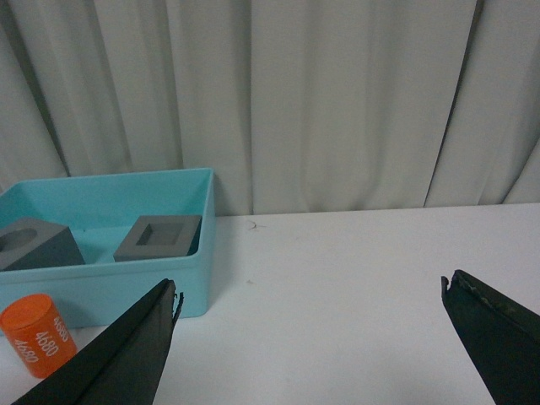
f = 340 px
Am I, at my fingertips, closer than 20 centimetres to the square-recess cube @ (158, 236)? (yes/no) no
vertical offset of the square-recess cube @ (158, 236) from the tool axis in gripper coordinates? down: 18.9 centimetres
